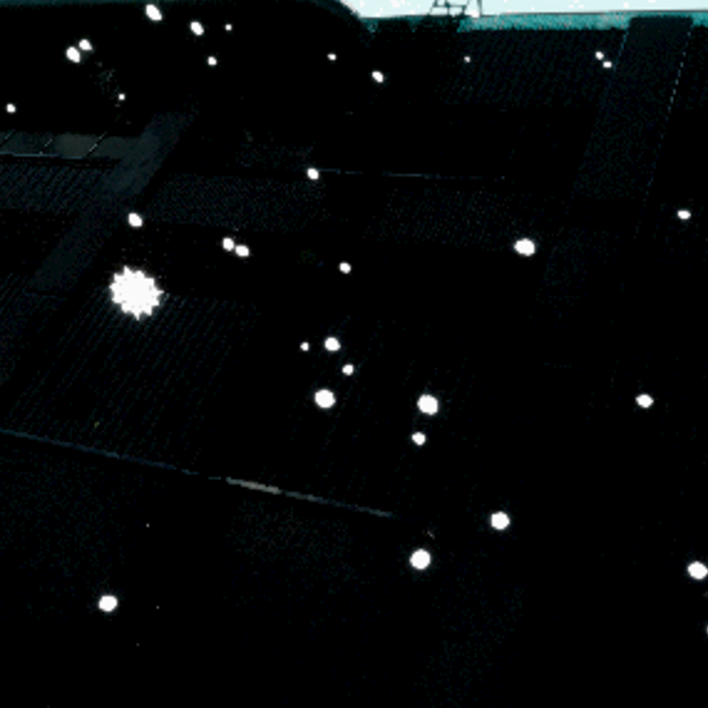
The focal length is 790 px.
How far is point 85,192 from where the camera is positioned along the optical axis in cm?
1476

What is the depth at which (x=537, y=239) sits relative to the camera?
1133 cm

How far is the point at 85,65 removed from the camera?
17.9 m

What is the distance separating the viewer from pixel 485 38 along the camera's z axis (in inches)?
590

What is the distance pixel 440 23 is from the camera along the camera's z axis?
15365 millimetres

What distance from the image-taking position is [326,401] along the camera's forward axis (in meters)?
5.20

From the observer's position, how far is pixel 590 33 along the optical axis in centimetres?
1431

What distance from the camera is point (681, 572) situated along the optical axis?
7709 millimetres
